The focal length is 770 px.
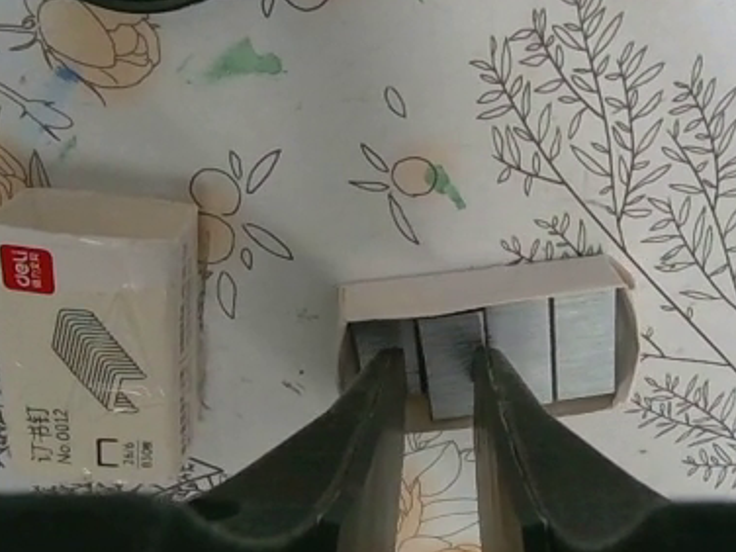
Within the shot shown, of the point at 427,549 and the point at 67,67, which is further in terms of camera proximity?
the point at 427,549

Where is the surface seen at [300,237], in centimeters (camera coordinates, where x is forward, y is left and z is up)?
(14.9, 1.3, 0.7)

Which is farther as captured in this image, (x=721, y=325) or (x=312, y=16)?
(x=721, y=325)

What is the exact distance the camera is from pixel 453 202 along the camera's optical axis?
0.476 feet

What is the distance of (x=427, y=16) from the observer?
128mm

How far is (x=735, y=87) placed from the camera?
5.26 inches

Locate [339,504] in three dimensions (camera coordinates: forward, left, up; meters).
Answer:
(0.076, 0.003, -0.022)

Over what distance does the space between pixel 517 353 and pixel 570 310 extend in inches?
0.55

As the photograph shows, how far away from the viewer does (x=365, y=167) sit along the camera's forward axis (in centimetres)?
14.1

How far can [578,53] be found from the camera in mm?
131

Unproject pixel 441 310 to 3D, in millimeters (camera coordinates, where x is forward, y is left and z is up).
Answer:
(149, -15, -7)

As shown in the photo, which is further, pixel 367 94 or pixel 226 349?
pixel 226 349

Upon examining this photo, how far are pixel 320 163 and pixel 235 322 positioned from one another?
39 millimetres

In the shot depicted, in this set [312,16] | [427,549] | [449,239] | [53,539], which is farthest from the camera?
[427,549]

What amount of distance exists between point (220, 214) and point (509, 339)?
0.201ft

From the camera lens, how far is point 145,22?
5.07 inches

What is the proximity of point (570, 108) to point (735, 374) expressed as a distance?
0.253 feet

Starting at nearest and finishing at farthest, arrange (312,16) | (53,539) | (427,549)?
(53,539) → (312,16) → (427,549)

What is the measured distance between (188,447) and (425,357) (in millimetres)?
52

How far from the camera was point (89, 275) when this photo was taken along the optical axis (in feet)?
0.434

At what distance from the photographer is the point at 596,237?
5.88 inches

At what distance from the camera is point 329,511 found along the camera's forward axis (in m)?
0.072
